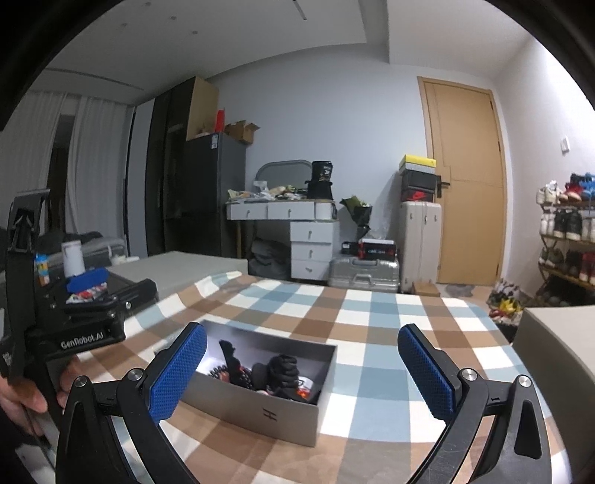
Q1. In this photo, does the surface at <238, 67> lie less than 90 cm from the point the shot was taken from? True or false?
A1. false

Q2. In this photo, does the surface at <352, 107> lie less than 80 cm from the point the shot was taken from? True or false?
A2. false

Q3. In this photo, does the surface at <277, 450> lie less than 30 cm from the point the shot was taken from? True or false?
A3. true

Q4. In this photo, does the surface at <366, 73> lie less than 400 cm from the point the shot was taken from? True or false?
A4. true

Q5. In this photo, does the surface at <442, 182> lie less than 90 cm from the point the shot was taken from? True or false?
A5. false

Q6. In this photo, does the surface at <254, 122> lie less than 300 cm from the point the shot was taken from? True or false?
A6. true

